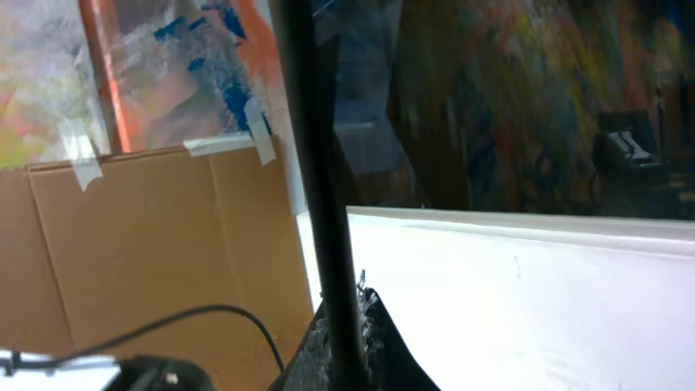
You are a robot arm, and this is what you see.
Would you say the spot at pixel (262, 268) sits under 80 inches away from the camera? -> yes
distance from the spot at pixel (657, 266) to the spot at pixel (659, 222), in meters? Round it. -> roughly 0.07 meters
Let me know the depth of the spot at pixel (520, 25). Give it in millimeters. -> roughly 1868 millimeters
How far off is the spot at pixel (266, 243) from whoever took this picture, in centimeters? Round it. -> roughly 105 centimeters
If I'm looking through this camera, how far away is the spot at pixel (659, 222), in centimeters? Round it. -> roughly 43 centimeters
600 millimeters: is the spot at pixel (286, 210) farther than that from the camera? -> yes
